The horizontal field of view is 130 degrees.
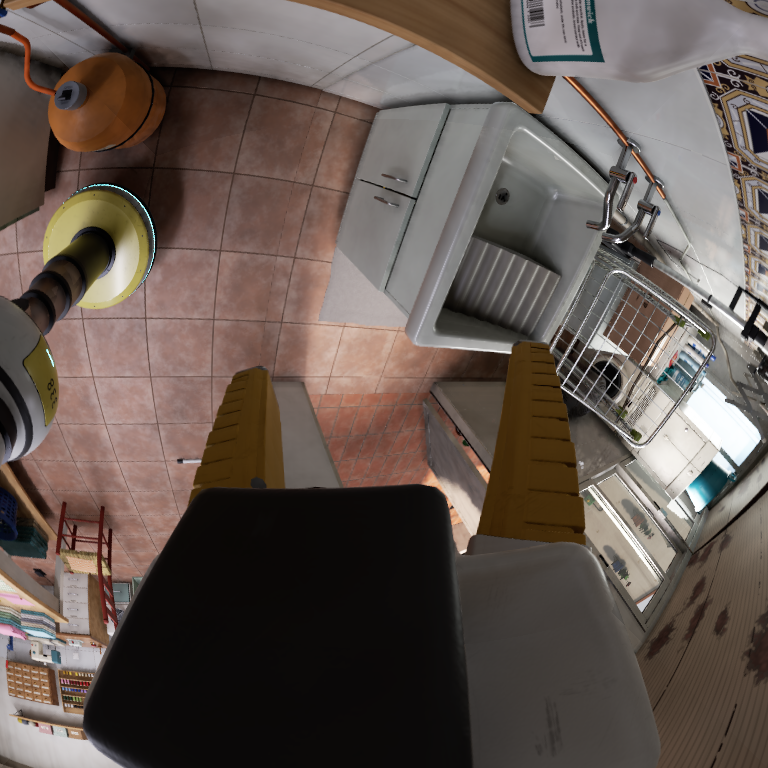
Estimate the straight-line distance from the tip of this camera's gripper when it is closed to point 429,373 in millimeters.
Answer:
2132

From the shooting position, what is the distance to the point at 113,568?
2304 mm

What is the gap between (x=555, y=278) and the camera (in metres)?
1.000

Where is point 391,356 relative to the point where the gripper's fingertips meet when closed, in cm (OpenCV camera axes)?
(4.3, -16.3, 187.1)

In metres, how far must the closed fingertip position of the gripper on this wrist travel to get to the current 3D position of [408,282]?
0.816

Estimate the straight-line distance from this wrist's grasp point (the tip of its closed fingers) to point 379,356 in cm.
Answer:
184.0

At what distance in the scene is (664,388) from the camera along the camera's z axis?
2.307 meters

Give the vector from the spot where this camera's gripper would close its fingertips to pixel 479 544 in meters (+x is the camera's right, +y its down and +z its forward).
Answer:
(0.015, 0.034, -0.112)

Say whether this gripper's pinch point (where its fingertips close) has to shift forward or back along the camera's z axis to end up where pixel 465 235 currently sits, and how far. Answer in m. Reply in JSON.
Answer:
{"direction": "forward", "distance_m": 0.544}

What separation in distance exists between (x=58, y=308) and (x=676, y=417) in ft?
11.632

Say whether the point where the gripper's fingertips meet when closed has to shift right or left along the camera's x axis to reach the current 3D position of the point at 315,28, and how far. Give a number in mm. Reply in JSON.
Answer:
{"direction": "left", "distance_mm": 147}

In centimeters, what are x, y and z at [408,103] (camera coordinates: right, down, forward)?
(8.6, -99.0, 90.0)

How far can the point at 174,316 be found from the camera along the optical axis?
52.34 inches

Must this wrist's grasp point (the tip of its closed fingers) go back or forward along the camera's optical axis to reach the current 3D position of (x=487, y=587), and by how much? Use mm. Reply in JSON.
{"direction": "back", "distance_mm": 128}

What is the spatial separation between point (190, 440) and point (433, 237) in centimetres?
179.2

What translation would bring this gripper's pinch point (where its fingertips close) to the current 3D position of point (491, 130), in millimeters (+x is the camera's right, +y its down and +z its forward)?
(235, -557, 403)

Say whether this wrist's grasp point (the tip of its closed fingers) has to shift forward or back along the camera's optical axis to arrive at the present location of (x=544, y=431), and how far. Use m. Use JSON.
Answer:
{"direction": "back", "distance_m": 0.082}

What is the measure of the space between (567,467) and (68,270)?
3.469 feet

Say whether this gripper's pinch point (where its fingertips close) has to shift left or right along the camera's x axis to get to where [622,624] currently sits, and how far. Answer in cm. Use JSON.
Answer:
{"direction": "right", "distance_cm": 3.1}

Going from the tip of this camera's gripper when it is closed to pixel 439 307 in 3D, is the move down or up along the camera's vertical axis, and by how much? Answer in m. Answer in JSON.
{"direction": "up", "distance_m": 0.188}
